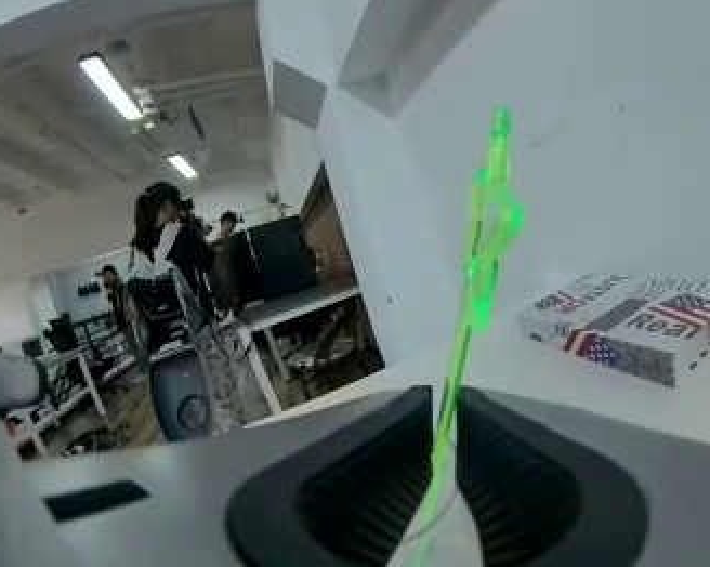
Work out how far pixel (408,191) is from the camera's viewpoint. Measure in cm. Close to 102.4 cm.
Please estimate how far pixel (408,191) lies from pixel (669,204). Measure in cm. roughly 79.9 cm
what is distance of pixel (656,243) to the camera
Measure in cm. Depth: 33.0 cm.
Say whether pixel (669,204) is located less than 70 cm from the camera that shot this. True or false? true
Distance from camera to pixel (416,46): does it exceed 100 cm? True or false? false
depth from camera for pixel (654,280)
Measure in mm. Roughly 332 mm.
